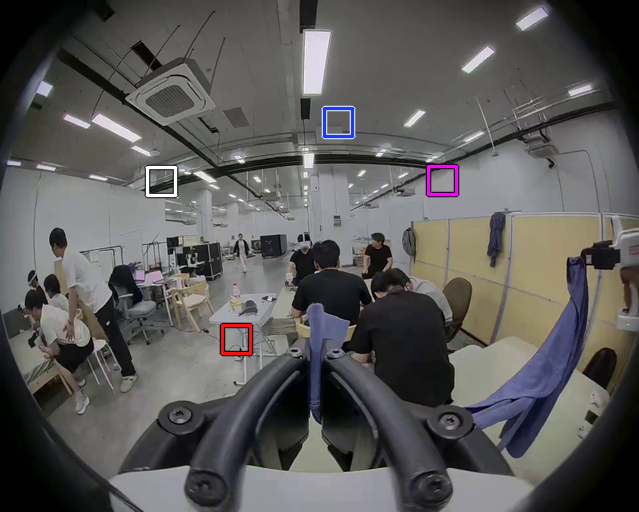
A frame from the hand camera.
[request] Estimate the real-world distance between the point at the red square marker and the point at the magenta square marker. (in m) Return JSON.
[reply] {"value_m": 8.74}
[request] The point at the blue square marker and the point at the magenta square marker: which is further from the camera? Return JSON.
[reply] {"value": "point at the magenta square marker"}
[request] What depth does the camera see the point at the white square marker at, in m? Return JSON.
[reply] {"value_m": 5.17}
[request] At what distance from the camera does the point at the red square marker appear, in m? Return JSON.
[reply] {"value_m": 2.19}
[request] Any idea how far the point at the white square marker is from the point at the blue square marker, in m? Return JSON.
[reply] {"value_m": 6.96}
